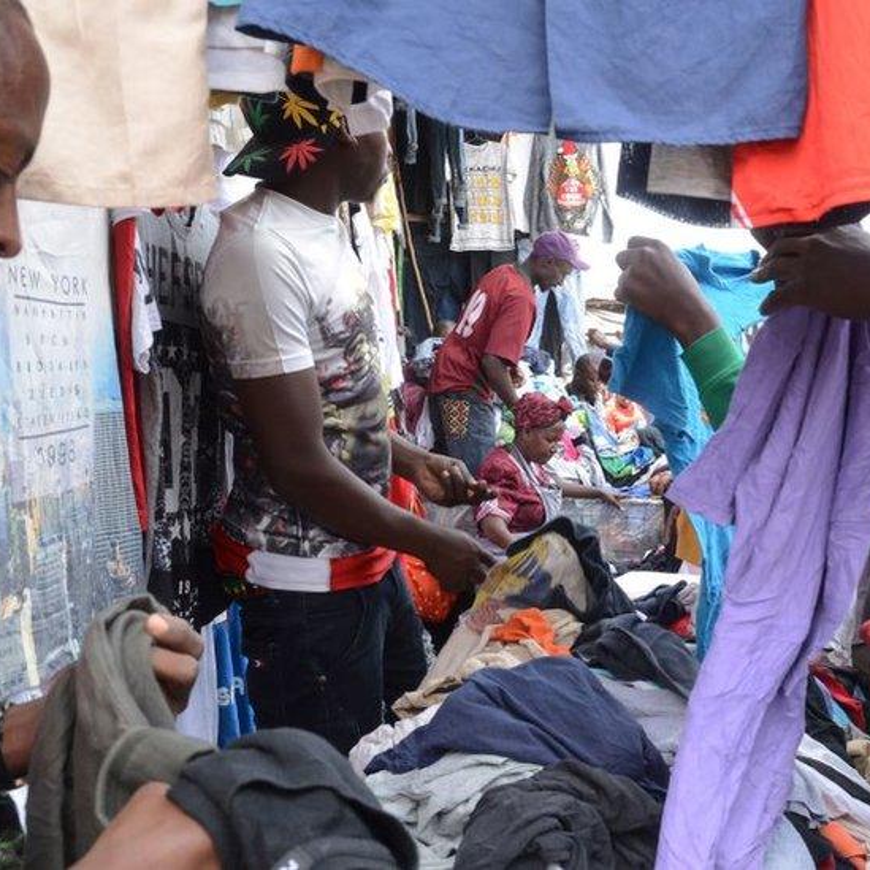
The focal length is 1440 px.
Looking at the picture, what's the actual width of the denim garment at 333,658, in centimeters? 35 cm.
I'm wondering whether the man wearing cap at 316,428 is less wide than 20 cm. No.
